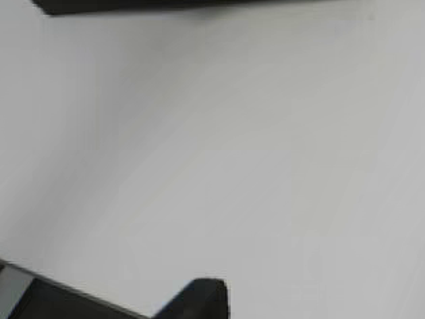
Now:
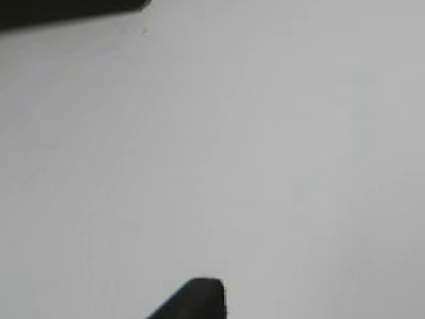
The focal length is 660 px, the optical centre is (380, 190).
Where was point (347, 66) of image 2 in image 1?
out of view
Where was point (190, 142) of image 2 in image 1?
[401, 140]
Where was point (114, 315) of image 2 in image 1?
[313, 302]
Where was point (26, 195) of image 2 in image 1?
[251, 170]
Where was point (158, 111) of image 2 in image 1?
[375, 103]
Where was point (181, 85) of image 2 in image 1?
[399, 79]
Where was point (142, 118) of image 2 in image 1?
[359, 108]
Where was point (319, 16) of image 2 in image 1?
out of view
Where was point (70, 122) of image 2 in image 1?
[295, 103]
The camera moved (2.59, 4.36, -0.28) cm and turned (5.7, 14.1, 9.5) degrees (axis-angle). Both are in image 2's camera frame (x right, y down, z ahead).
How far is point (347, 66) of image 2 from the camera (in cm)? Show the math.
In image 1: out of view, so can't triangulate
Depth by eye ≈ 43.0 cm
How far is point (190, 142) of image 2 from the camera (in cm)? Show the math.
In image 1: (401, 140)
Lens distortion: small
With the camera's turn undone = (401, 140) rotated by (-5.7, -14.1, -9.5) degrees = (234, 216)
Shift in y = 216 − 142 = 74 px
Pixels from centre = 216 − 190 = 26 px
Depth = (focal length × move down − pixels from centre × move ahead) ÷ shift = (660 × 4.36 − 26 × (-0.28)) ÷ 74 = (2877.6 − (-7.28)) ÷ 74 = 2884.88 ÷ 74 = 39.0 cm
